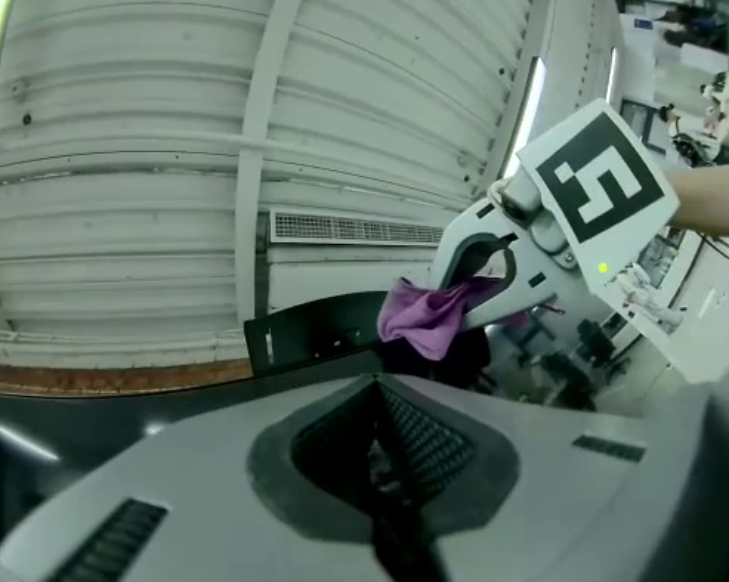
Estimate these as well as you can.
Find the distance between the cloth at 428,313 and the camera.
16.8 centimeters
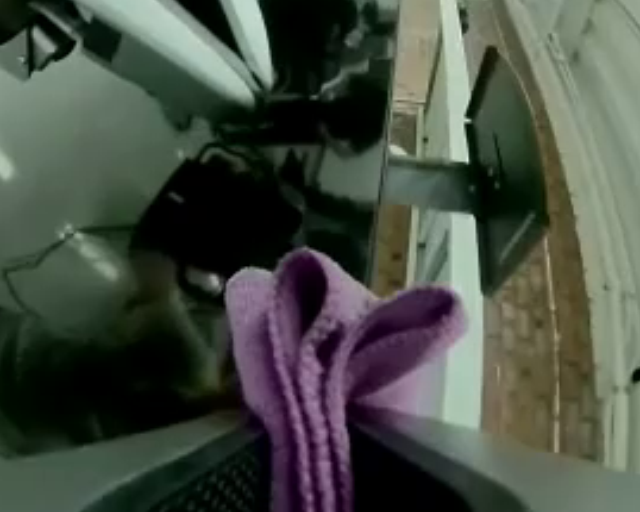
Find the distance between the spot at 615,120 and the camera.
150.8 centimeters
